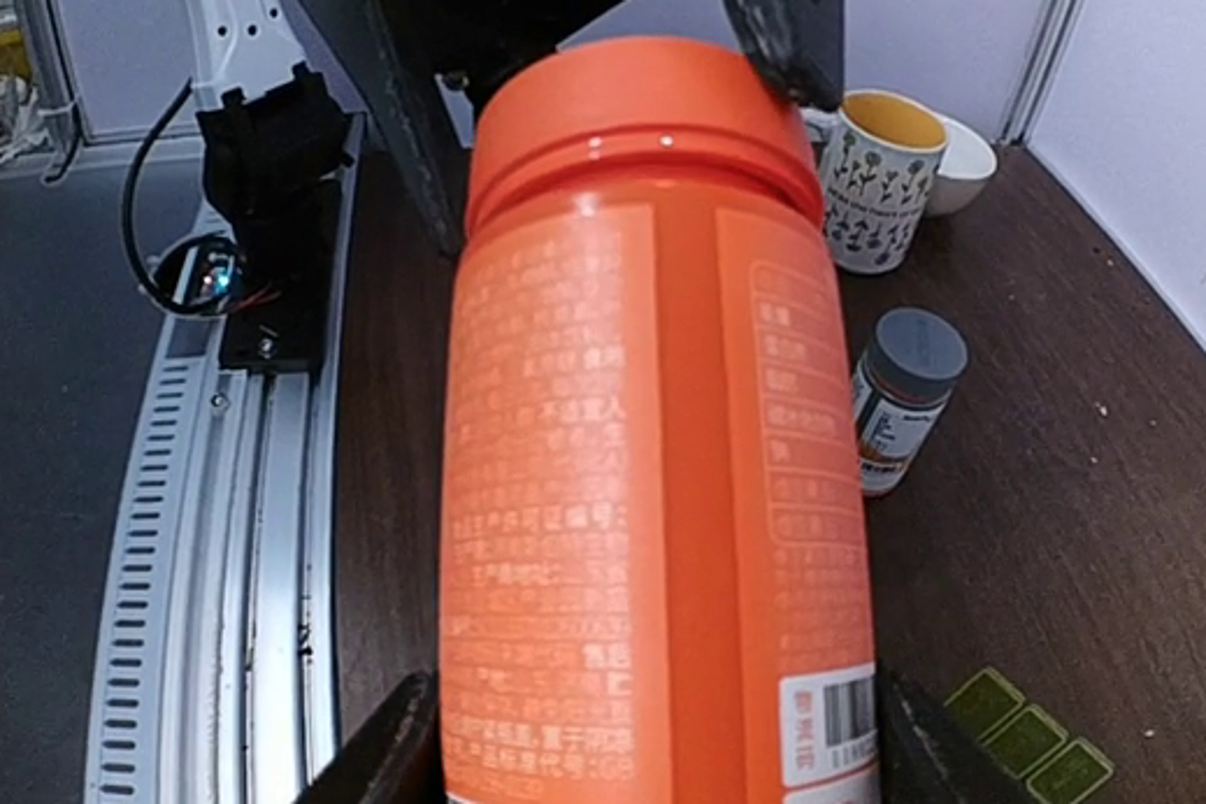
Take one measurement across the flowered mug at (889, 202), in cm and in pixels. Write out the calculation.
Physical size ≈ 13.4 cm
Edge pixels: (871, 92), (899, 264)
Size in the image = √((899 - 871)² + (264 - 92)²) = 174 px
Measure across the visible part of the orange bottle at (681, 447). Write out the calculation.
Physical size ≈ 4.5 cm
Edge pixels: (447, 447), (853, 447)
Size in the image = 853 - 447 = 406 px
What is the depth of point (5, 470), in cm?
36.0
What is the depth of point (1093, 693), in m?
0.352
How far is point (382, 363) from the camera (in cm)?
47.5
